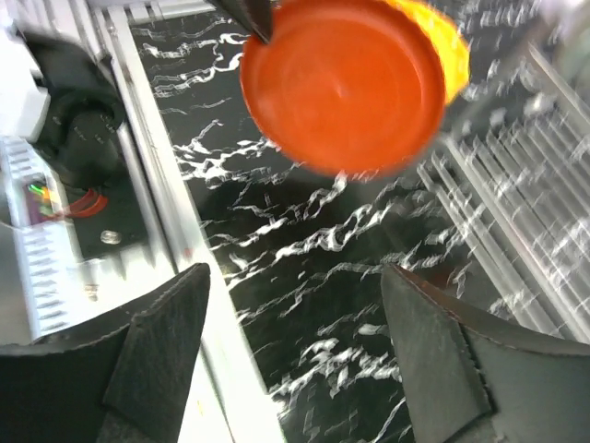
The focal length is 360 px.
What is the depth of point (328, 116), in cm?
30.7
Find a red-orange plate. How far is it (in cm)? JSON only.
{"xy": [345, 87], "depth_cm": 31.2}
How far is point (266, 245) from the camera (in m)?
0.400
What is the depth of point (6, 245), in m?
0.355
